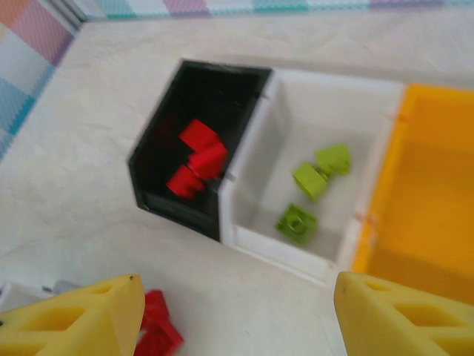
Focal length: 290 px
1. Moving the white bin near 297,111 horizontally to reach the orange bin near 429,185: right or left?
right
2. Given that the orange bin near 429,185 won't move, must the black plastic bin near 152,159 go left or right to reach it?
right
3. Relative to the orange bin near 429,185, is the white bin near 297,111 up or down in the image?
up
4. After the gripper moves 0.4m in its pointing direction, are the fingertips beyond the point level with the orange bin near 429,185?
yes
